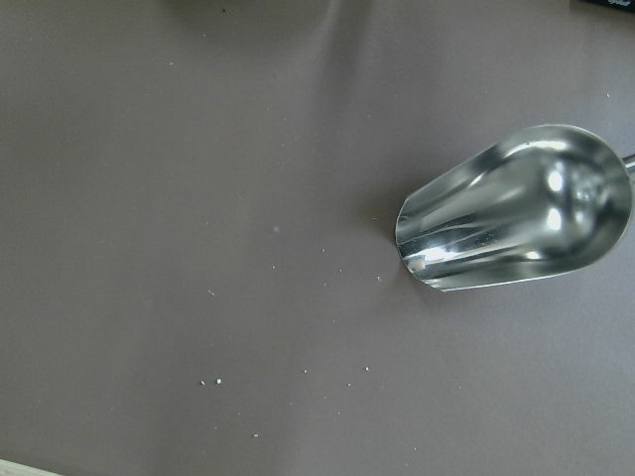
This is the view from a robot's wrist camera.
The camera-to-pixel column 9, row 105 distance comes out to 341 mm.
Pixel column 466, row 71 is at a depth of 349 mm.
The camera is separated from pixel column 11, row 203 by 330 mm.
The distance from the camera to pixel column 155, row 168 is 336 mm.
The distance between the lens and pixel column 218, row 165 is 337 mm.
